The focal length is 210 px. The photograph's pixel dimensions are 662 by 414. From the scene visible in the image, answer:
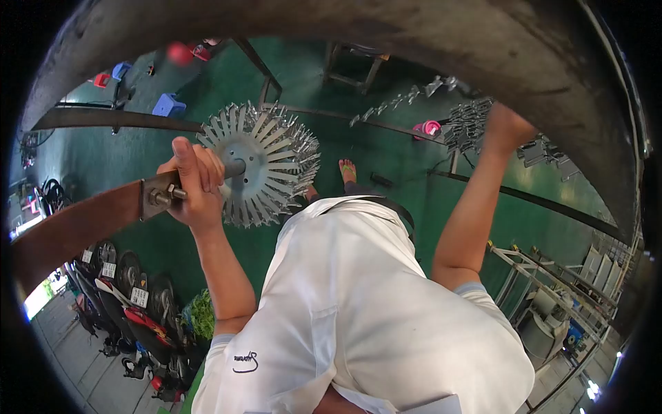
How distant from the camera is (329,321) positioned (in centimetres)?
17.8

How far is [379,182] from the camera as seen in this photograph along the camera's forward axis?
4.837ft

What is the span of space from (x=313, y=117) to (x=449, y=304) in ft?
4.314

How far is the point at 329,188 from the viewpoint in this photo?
1432 millimetres

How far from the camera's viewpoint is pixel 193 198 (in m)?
0.163

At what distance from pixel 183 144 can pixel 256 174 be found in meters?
0.191

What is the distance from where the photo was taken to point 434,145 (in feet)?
4.737

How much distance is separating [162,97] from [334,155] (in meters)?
1.474

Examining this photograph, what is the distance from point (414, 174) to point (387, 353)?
1.518 meters

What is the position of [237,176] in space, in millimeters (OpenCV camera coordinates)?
(-164, -48, 332)

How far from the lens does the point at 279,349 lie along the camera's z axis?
6.56 inches

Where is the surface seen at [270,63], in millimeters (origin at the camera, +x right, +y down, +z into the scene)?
(-640, -1408, 1703)

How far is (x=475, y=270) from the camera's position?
291mm

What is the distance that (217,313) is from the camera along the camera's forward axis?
0.296 metres

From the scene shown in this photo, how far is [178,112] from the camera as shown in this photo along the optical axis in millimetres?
1186

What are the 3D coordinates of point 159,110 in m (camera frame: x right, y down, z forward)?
(-1.341, -0.727, 1.090)
